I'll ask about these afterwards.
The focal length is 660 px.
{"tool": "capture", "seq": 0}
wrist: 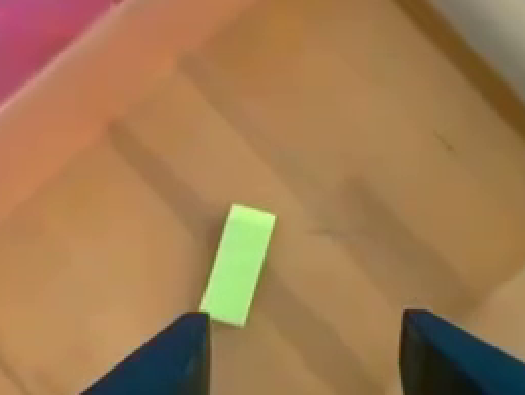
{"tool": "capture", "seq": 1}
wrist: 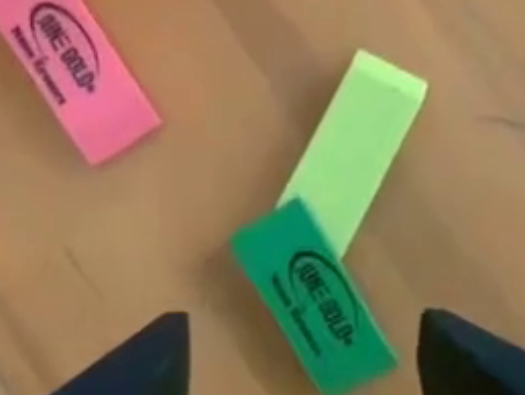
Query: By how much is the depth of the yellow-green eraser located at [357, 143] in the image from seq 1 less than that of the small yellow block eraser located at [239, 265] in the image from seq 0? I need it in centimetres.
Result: 11.8
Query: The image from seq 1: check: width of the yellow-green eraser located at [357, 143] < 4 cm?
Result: yes
